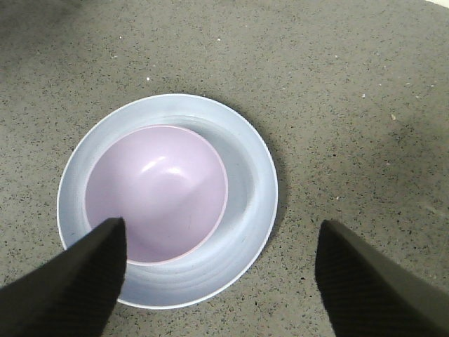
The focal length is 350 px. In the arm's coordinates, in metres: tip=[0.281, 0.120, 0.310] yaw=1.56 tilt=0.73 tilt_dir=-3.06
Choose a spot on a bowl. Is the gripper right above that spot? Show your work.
Bowl: at (159, 178)
Where the gripper would land: (238, 270)
Gap right in the image ~ -0.085 m
Gap up in the image ~ 0.095 m
Image right, in the arm's axes = (cos(yaw), sin(yaw)) = (cos(1.56), sin(1.56)) = (0.011, 1.000)
Image up, in the arm's axes = (-sin(yaw), cos(yaw)) = (-1.000, 0.011)
Move = gap right * image right + gap up * image up = -0.085 * (0.011, 1.000) + 0.095 * (-1.000, 0.011) = (-0.096, -0.084) m
Goal = tip + move = (0.281, 0.120) + (-0.096, -0.084) = (0.185, 0.036) m
Length of the move = sqrt((-0.096)**2 + (-0.084)**2) = 0.128 m
Lined up (within 0.02 m)? 0.128 >= 0.02, so no
